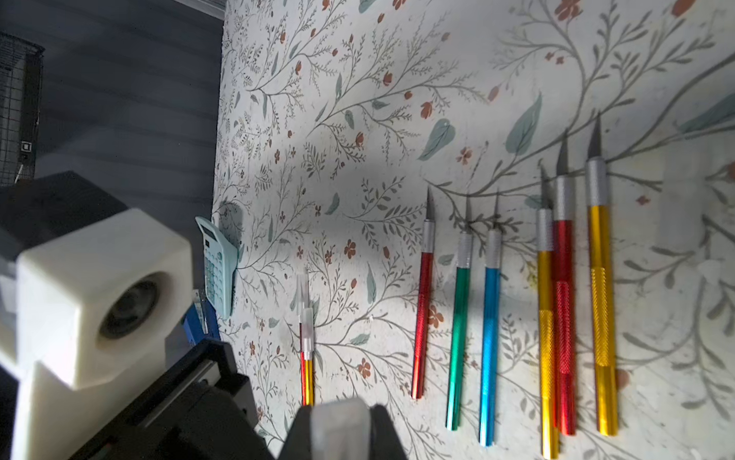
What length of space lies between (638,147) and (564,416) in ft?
0.389

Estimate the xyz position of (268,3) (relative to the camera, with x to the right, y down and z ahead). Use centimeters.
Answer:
(-14.7, -30.9, 49.7)

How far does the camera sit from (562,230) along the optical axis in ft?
0.574

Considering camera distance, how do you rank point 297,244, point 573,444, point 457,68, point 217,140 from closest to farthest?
point 573,444, point 457,68, point 297,244, point 217,140

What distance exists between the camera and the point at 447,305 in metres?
0.231

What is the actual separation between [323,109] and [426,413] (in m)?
0.279

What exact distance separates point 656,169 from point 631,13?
0.068 meters

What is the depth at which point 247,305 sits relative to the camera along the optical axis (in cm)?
49.7

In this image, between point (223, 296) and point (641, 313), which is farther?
point (223, 296)

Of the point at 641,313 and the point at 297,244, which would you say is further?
the point at 297,244

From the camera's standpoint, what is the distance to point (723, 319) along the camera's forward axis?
0.451ft

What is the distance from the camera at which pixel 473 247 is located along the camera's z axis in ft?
0.719

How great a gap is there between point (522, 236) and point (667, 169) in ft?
0.215

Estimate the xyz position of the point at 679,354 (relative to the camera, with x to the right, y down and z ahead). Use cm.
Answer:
(12.3, 4.6, 14.6)

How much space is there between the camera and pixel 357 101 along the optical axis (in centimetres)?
31.8

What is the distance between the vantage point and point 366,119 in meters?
0.307

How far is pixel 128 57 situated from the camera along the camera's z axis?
0.619 metres

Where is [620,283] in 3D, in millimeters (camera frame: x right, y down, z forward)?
(111, 22, 162)

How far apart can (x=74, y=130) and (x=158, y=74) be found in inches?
6.94

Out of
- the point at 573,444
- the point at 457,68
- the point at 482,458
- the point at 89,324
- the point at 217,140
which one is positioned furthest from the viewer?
the point at 217,140

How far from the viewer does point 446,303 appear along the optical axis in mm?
231

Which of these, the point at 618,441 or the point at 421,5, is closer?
the point at 618,441

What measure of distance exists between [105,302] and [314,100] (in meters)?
0.341
